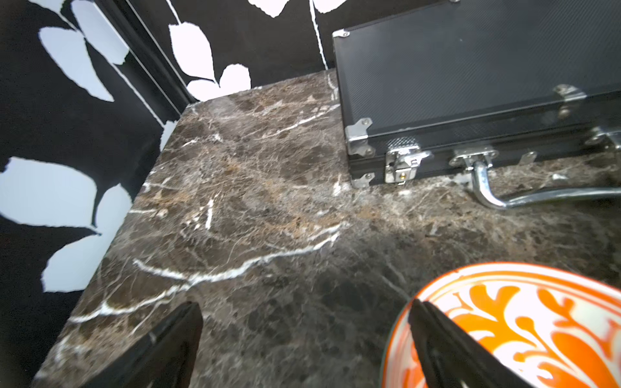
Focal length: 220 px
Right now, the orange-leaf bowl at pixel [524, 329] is 10 centimeters from the gripper tips.
